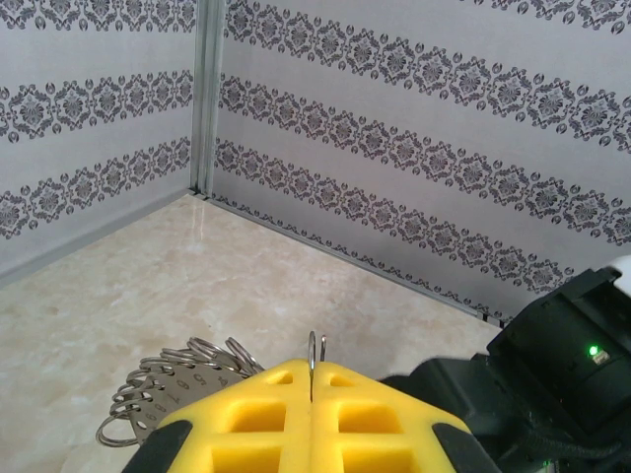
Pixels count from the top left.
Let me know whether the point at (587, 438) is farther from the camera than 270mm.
No
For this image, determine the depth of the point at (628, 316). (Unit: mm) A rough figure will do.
The depth of the point at (628, 316) is 210mm.
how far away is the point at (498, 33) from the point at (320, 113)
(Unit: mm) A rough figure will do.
A straight line from the point at (320, 113) to the point at (498, 33) would be 306mm long.
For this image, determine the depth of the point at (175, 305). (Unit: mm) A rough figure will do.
Measured from the camera, the point at (175, 305) is 546mm away.
